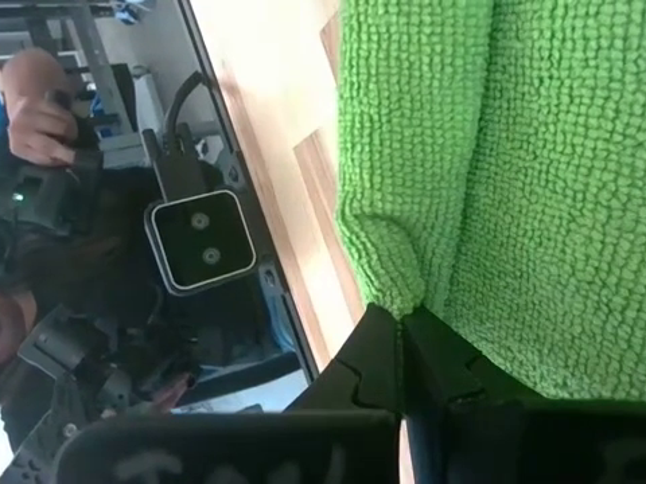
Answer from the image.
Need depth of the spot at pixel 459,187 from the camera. approx. 0.102 m
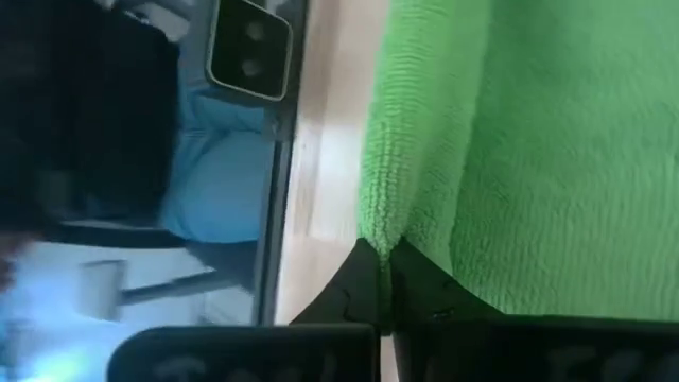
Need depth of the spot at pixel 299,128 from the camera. approx. 0.186 m
